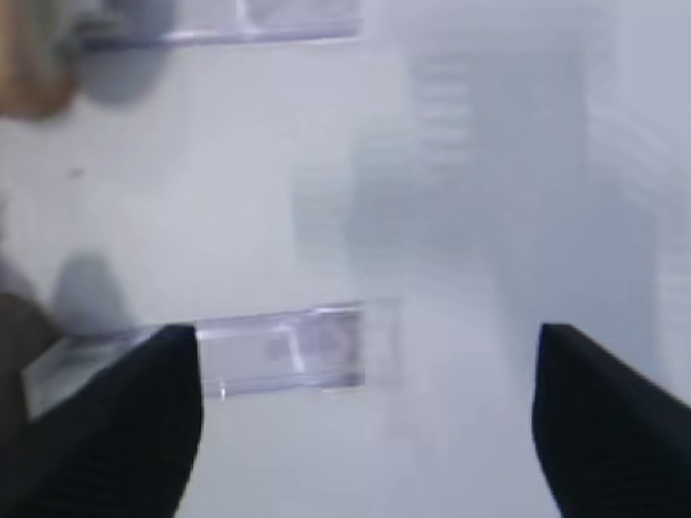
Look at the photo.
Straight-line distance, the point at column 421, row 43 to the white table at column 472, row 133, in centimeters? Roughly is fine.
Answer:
4 cm
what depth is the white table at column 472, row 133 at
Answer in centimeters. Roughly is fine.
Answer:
27 cm
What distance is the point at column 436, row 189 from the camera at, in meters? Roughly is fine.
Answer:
0.27 m
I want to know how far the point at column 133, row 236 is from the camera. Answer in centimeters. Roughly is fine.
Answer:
28 cm
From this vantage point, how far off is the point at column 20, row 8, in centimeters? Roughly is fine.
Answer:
21 cm
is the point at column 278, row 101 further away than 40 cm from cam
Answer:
No
